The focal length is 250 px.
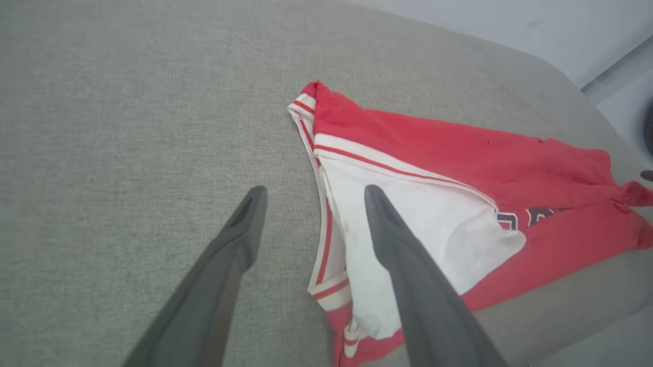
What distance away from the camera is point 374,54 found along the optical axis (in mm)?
308

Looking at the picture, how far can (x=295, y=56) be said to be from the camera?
263 millimetres

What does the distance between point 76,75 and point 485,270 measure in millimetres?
359

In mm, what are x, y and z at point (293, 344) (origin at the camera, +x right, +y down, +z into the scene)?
(-19, 102, 148)

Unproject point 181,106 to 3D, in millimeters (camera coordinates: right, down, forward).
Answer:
(-112, -53, 194)

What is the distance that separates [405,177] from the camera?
0.697 ft

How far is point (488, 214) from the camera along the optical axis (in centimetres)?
21.8

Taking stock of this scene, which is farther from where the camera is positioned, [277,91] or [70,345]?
[277,91]

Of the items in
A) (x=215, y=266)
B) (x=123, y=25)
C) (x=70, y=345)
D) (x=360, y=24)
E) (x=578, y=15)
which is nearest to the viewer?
(x=215, y=266)

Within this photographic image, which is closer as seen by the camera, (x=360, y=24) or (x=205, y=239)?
(x=205, y=239)

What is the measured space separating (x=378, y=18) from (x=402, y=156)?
265 millimetres

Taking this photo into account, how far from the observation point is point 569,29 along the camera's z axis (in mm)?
699

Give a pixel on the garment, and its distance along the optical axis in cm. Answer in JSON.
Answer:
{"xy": [458, 168], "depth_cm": 24.3}

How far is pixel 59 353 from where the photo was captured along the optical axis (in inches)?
4.49

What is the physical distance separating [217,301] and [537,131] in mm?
418

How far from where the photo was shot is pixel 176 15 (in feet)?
0.83

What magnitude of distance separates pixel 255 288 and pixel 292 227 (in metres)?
0.04

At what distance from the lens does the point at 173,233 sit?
0.15m
